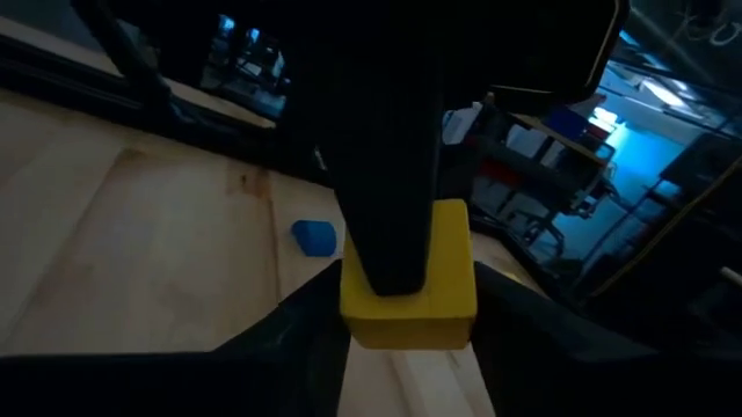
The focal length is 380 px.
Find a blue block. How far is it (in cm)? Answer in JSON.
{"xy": [313, 232], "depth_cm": 34.7}
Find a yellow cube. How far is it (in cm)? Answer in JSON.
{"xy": [423, 320], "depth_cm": 8.2}
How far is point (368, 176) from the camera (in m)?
0.08
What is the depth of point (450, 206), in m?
0.10
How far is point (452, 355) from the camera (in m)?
0.32
